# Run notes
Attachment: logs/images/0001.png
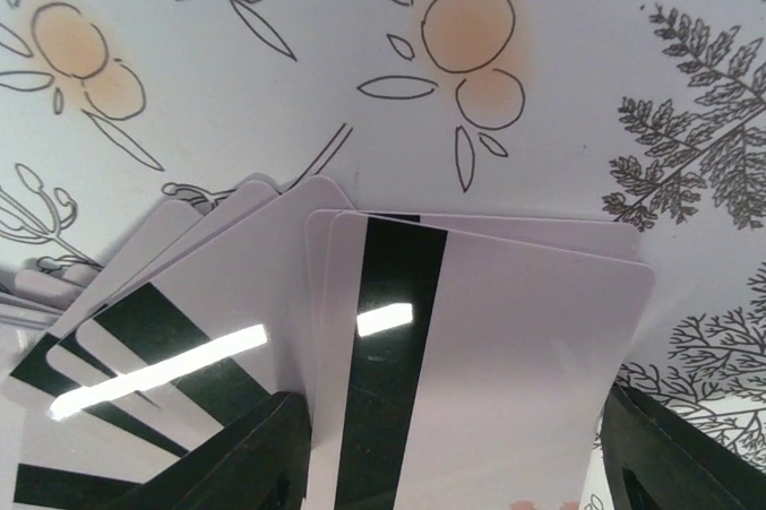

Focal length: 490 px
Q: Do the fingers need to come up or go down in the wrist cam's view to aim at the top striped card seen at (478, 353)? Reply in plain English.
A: The answer is up.
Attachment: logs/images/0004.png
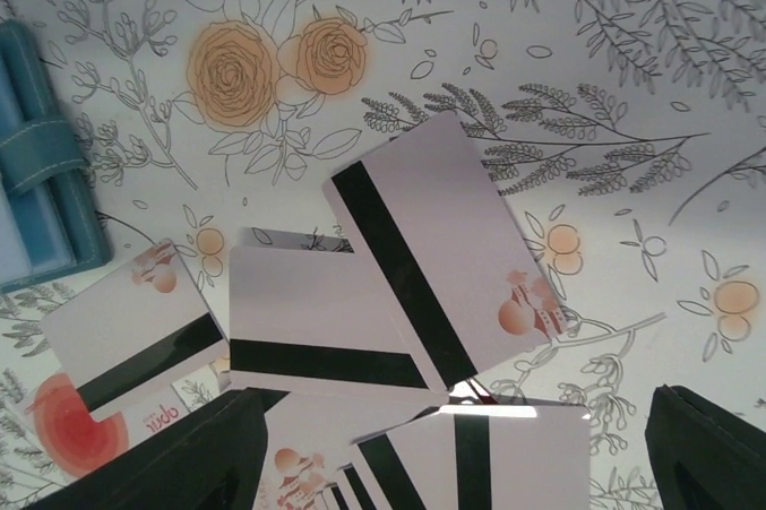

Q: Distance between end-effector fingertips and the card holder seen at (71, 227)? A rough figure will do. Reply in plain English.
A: approx 198mm
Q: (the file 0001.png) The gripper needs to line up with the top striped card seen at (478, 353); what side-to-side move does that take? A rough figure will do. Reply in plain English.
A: Roughly 3mm right.
